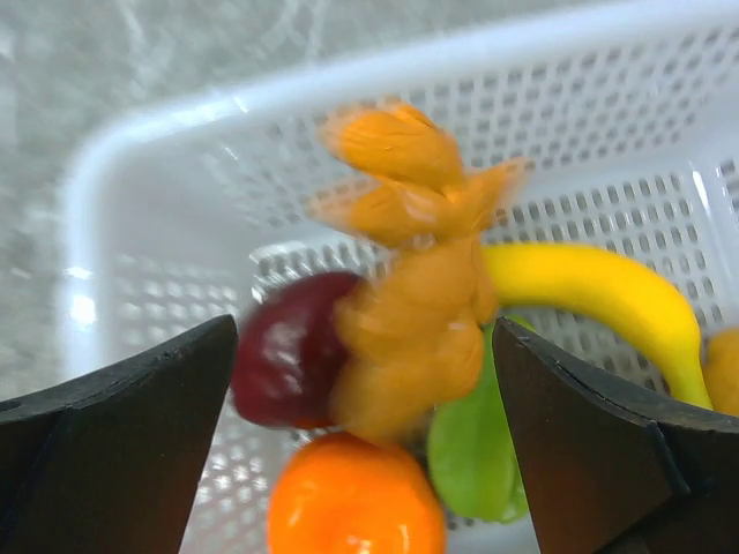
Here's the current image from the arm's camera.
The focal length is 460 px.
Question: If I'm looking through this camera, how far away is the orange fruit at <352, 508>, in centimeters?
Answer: 19 centimeters.

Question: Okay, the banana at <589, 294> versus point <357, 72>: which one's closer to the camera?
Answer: Point <357, 72>.

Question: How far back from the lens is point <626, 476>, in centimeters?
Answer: 7 centimeters.

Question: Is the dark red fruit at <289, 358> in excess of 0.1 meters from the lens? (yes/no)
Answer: Yes.

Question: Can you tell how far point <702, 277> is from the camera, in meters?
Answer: 0.26 meters.

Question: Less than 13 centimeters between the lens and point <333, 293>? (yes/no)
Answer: No.

